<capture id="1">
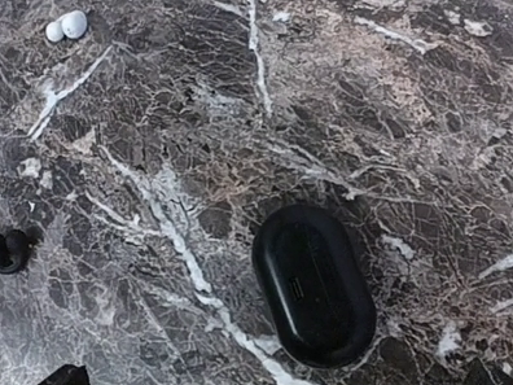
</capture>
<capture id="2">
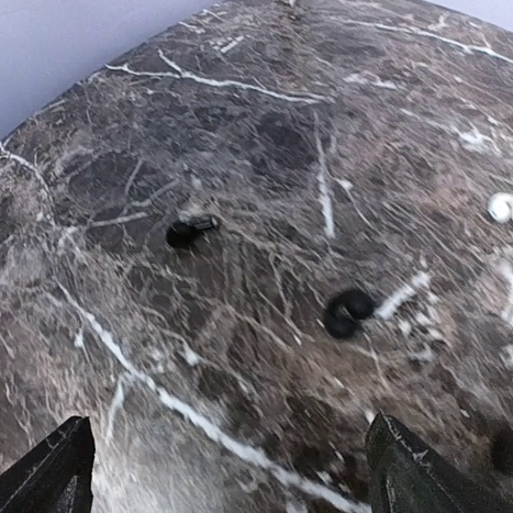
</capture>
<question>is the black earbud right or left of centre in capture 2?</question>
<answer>right</answer>
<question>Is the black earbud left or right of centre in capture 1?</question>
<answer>left</answer>
